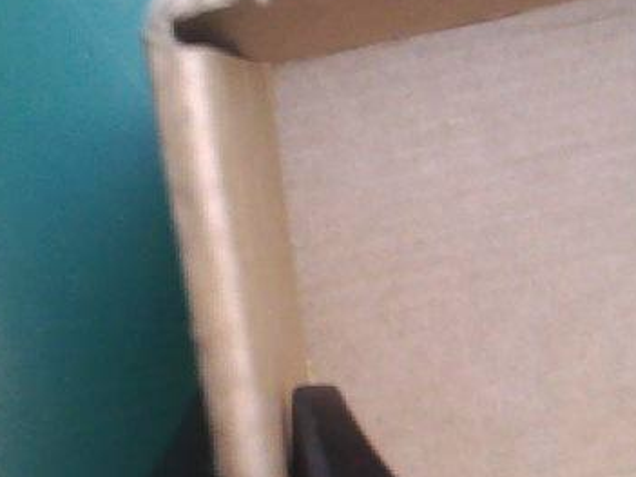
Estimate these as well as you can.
Which is further into the scene, the point at (x=287, y=407) or the point at (x=486, y=136)?
(1) the point at (x=486, y=136)
(2) the point at (x=287, y=407)
-> (1)
depth from camera for the point at (x=113, y=352)
(1) 310 mm
(2) 181 mm
(3) 105 mm
(4) 534 mm
-> (2)
Estimate how far the point at (x=113, y=352) lies from the point at (x=133, y=454) in the physical scene.
(1) 45 mm
(2) 93 mm
(3) 21 mm
-> (3)
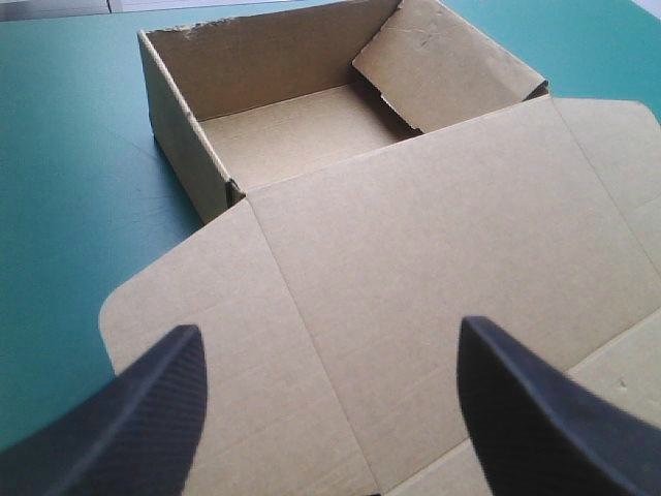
Which is further into the scene, the point at (x=152, y=25) or the point at (x=602, y=310)?
(1) the point at (x=152, y=25)
(2) the point at (x=602, y=310)
-> (1)
depth from camera for the point at (x=55, y=465)
(1) 142 mm
(2) 302 mm
(3) 67 mm
(4) 31 mm
-> (3)
Estimate how far the point at (x=305, y=279) lies from the point at (x=602, y=310) in the physical scene.
(1) 208 mm
(2) 102 mm
-> (1)
